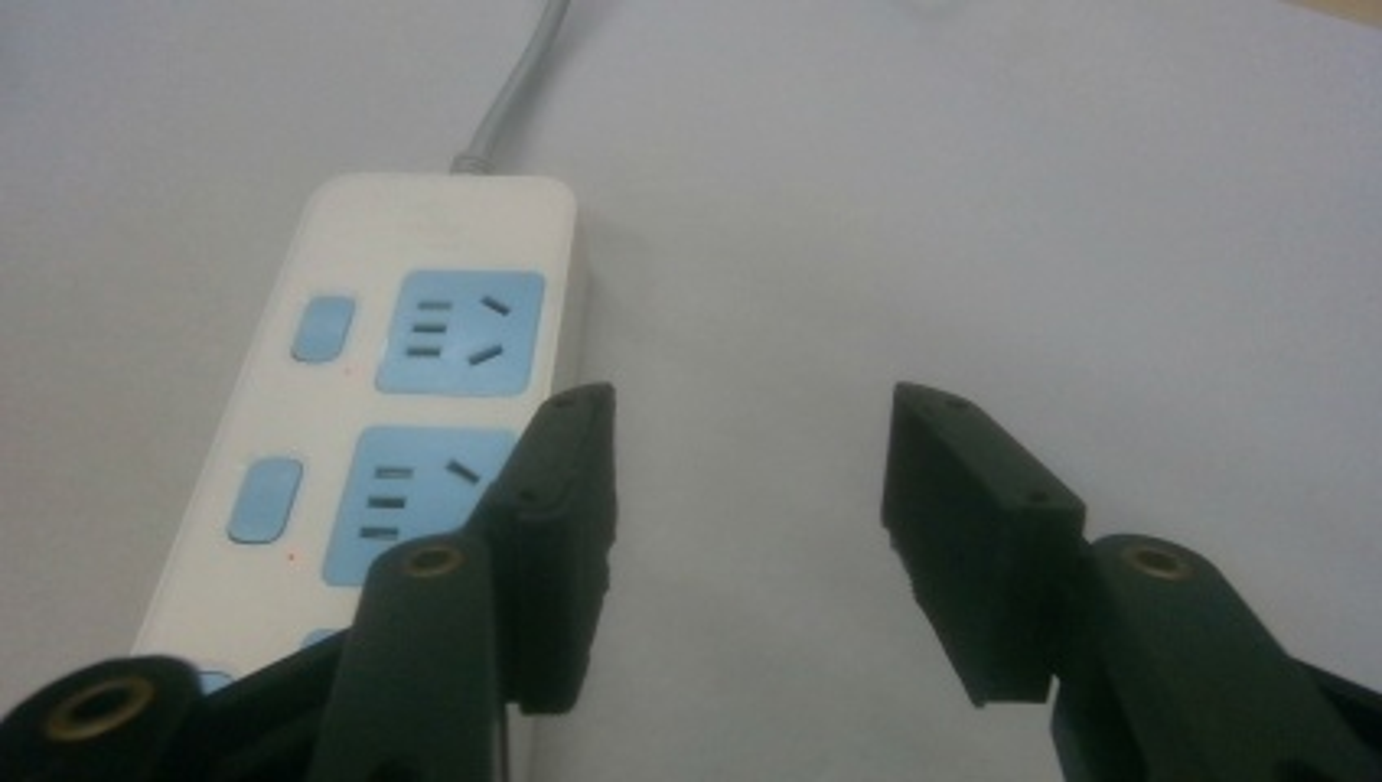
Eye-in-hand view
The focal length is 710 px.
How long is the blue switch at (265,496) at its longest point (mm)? 18 mm
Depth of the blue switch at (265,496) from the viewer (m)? 0.142 m
